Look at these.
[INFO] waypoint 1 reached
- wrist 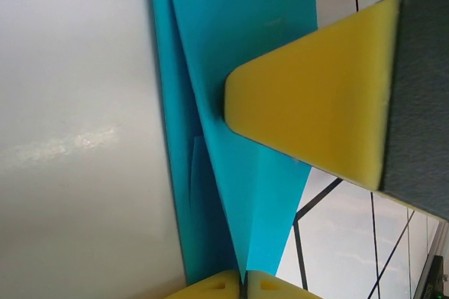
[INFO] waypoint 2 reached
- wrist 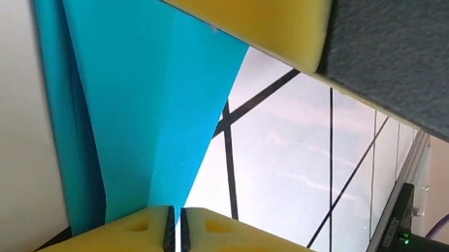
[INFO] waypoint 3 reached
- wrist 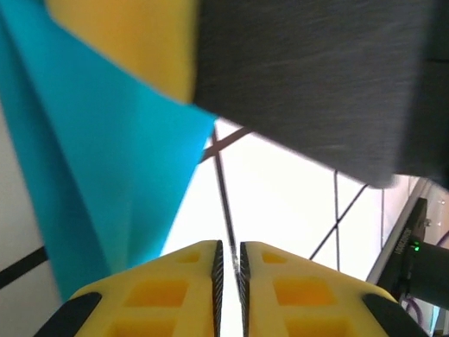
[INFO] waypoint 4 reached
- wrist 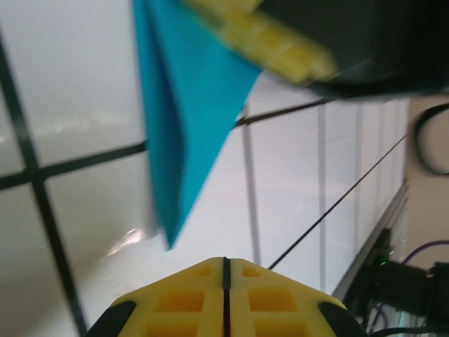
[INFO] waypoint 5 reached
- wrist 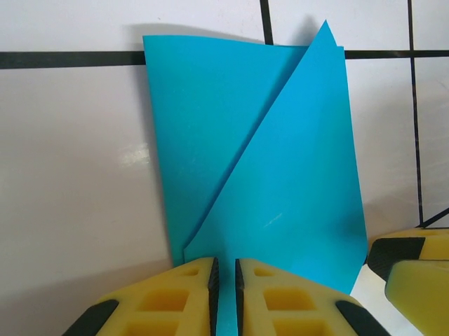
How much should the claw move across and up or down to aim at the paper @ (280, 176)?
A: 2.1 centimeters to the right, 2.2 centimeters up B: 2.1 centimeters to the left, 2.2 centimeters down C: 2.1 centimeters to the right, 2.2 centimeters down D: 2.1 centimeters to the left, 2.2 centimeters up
A
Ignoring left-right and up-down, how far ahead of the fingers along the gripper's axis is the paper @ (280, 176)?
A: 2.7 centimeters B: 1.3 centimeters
A
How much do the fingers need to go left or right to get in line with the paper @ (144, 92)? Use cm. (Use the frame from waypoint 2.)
0.8 centimeters to the left.
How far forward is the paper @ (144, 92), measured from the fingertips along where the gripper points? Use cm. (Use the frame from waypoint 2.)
1.1 centimeters.
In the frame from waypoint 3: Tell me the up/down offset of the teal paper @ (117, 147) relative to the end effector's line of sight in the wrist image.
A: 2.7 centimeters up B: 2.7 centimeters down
A
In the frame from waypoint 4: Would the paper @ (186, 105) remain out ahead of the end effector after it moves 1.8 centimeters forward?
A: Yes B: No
A
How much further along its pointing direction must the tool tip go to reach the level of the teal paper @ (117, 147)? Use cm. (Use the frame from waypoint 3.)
1.3 centimeters.
